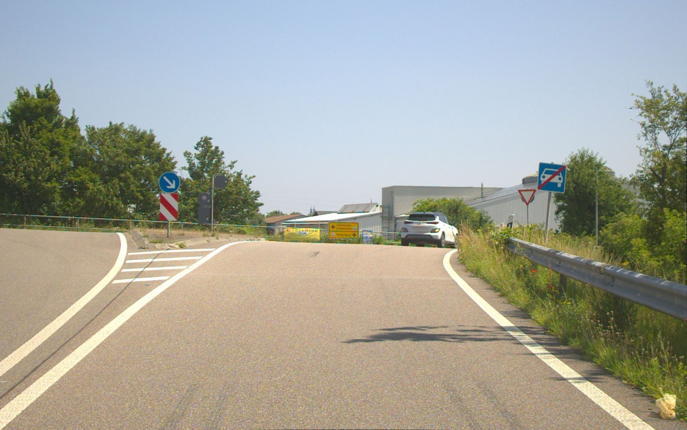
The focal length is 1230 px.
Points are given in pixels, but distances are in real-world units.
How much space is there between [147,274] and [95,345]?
10310 millimetres

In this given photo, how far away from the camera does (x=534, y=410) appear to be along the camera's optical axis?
8594 mm

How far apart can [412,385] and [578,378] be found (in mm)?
1459

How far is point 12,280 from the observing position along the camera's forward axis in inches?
809

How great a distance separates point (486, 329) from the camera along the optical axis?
541 inches

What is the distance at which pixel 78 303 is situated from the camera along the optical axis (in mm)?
16145

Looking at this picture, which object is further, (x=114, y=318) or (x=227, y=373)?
(x=114, y=318)

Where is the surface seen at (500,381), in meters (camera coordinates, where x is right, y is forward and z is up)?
(1.28, 9.89, -1.37)

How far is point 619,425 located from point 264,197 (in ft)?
225

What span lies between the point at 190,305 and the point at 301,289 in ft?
10.8

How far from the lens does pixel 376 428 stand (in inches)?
312

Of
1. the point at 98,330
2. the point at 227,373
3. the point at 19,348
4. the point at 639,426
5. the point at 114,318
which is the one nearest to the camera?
the point at 639,426

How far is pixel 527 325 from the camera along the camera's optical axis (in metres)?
14.1

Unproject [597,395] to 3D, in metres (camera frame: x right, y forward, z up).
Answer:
(1.94, 9.28, -1.39)

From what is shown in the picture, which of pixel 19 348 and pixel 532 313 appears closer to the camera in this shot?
pixel 19 348

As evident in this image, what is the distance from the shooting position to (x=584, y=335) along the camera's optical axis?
40.2 ft

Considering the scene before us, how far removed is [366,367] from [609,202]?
69912 mm

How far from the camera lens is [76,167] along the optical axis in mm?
73713

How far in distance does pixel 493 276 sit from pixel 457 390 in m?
12.4

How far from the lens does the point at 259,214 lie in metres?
77.3

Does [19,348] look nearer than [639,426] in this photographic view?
No

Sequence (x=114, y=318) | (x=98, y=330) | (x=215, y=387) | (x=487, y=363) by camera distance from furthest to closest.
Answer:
(x=114, y=318), (x=98, y=330), (x=487, y=363), (x=215, y=387)

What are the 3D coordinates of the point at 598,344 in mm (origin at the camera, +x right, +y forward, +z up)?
(2374, 11317, -1221)
